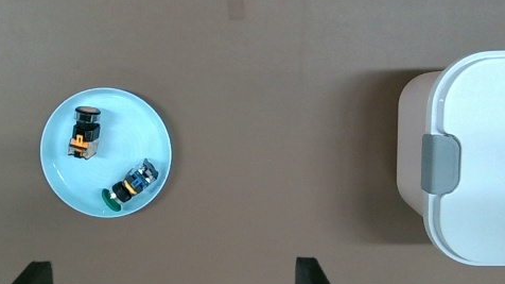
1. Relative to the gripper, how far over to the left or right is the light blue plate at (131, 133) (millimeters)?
Close to 93 mm left.
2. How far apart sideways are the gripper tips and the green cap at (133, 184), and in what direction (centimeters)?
My estimate is 8.5 cm left.
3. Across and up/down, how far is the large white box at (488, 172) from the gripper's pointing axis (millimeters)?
To center the large white box at (488, 172) on the tool axis, the gripper moves 313 mm right and 25 mm down.
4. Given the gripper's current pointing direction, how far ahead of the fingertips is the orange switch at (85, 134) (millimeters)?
Approximately 385 mm.
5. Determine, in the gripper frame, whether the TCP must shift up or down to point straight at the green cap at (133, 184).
For pointing at the green cap at (133, 184), the required vertical shift in the gripper's frame is down.
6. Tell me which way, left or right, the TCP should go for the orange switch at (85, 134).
Left, judging by the image.
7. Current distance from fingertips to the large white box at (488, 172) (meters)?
The large white box at (488, 172) is 0.413 m away.
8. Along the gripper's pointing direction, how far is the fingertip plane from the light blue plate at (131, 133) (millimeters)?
About 426 mm.
